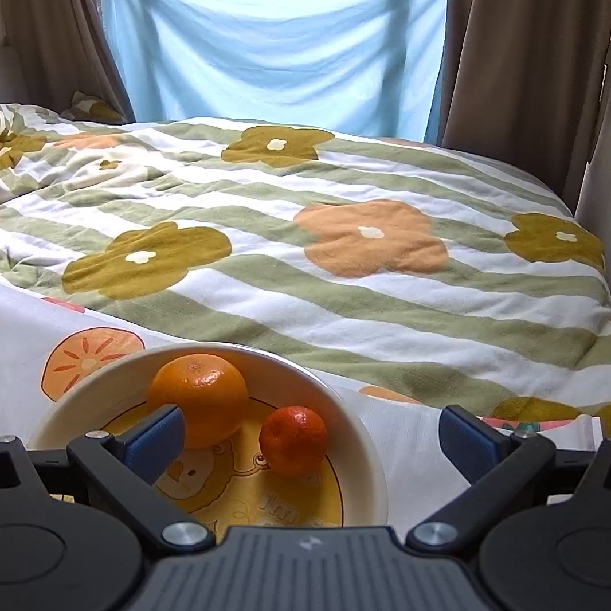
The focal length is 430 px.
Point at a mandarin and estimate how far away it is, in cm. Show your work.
Pixel: (293, 439)
Edges: (258, 441), (329, 441)
Size in pixels = 329 − 258 = 71 px
Real size ≈ 3.8 cm
Depth = focal length × real size / size in pixels = 430 × 3.8 / 71 = 23.0 cm
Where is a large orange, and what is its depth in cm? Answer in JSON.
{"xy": [198, 402], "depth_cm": 22.3}
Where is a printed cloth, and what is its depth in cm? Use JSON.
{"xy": [16, 324], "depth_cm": 32.3}
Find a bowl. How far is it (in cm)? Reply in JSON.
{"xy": [360, 433], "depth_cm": 22.1}
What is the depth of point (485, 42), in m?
0.98
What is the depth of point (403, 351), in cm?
55.9
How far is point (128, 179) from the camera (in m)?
0.96
